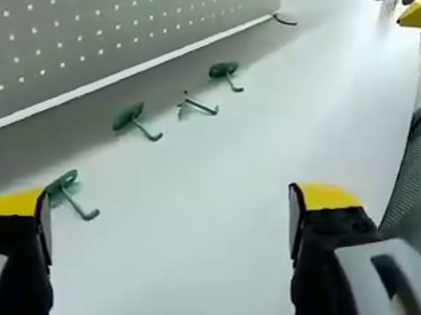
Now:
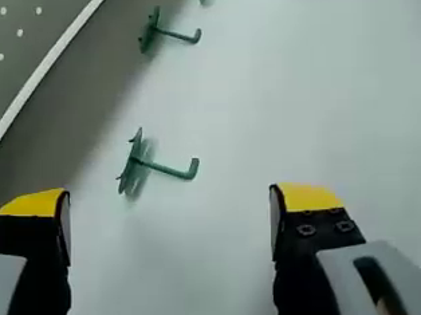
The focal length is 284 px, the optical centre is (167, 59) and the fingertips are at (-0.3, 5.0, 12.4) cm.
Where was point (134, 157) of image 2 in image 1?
[62, 187]
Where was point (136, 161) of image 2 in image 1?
[61, 190]
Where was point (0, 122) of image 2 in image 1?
out of view
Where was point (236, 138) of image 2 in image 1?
[136, 214]
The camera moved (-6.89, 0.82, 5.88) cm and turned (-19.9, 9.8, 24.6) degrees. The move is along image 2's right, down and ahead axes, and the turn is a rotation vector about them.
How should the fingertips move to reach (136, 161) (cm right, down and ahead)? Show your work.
Match in image 1: (61, 190)
Lens distortion: large, but it has little effect on this depth
Without the rotation = (61, 190) rotated by (19.9, -9.8, -24.6) degrees = (61, 129)
Disparity in x = 61 - 136 = -75 px
Pixels from centre = 61 - 167 = -106 px
Depth = (focal length · move right - pixels from centre · move ahead) / disparity = (284 · (-6.89) - (-106) · 5.88) / (-75) = (-1956.76 - (-623.28)) / (-75) = -1333.48 / (-75) = 17.8 cm
Right of the camera ≈ -2.1 cm
Down from the camera ≈ 6.8 cm
From the fingertips = (right, down, depth) - fingertips = (-2.1, 6.8, 17.8) - (-0.3, 5.0, 12.4) = (-1.8, 1.8, 5.4) cm
Between the fingers? no
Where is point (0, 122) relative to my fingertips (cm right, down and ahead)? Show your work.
Match in image 1: out of view, so can't triangulate
Depth by eye ≈ 20.9 cm
Right of the camera ≈ -14.3 cm
Down from the camera ≈ 5.4 cm
From the fingertips = (right, down, depth) - fingertips = (-14.3, 5.4, 20.9) - (-0.3, 5.0, 12.4) = (-14.0, 0.4, 8.5) cm
Between the fingers? no
